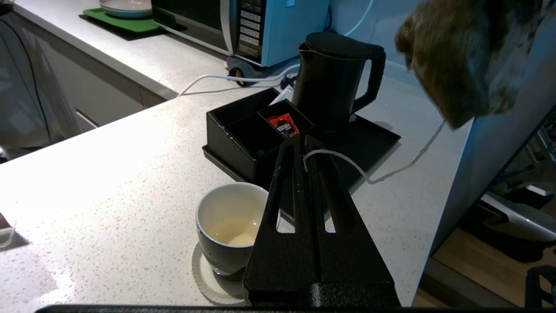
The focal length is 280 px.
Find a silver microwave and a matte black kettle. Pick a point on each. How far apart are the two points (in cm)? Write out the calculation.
Silver microwave: at (253, 29), depth ≈ 72.0 cm
Matte black kettle: at (335, 54), depth ≈ 46.7 cm
Gap across the image ≈ 22.5 cm
Depth gap = 72.0 - 46.7 = 25.3 cm
Total distance = √(gap across the image² + depth gap²) = √(22.5² + 25.3²) = 33.9 cm
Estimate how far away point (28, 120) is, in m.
1.384
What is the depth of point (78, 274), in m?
0.331
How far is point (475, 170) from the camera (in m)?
0.930
